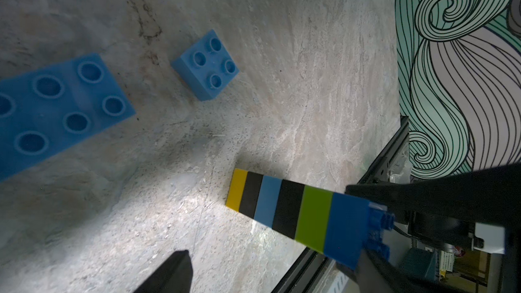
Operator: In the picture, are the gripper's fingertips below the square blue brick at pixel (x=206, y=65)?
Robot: Yep.
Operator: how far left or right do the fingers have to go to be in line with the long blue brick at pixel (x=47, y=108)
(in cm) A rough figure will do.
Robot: Approximately 10 centimetres to the left.
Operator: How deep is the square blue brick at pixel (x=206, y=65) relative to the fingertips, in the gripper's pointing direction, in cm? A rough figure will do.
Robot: 8 centimetres forward.
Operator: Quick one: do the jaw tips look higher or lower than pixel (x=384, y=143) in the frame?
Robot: In the frame, the jaw tips appear lower than pixel (x=384, y=143).
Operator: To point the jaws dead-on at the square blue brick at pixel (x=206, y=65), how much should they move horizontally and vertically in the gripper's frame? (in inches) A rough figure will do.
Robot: You'd move 2 inches to the left and 3 inches up.
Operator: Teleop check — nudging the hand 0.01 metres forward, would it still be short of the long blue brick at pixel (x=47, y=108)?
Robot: yep
